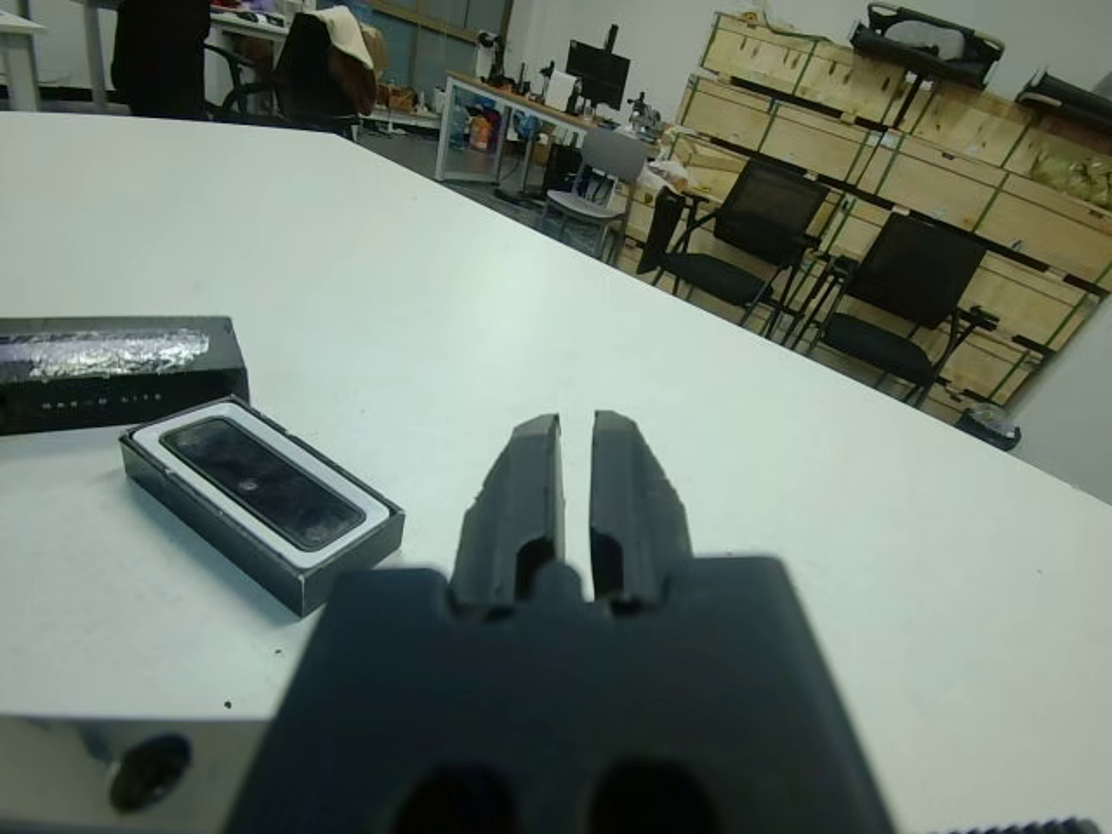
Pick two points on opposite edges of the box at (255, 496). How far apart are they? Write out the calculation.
Real size ≈ 5.1 cm
Endpoints: (215, 546), (301, 442)
Apparent size = √((301 − 215)² + (546 − 442)²) = 135 px
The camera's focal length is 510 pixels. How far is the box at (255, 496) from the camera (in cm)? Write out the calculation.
Distance from the camera = focal length × real size / apparent size = 510 × 5.1 / 135 = 19.3 cm
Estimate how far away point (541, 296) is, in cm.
52.1
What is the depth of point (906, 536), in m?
0.356
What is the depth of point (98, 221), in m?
0.381
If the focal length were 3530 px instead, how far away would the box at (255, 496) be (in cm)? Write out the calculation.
Distance from the camera = focal length × real size / apparent size = 3530 × 5.1 / 135 = 133.4 cm
